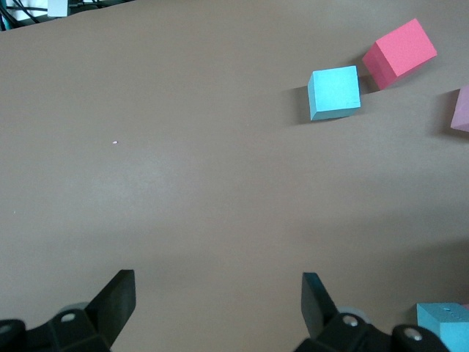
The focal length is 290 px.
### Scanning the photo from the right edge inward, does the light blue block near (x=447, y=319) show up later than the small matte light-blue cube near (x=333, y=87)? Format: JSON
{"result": "no"}

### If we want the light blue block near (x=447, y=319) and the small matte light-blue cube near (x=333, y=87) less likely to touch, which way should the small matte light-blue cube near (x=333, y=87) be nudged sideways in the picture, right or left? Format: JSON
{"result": "left"}

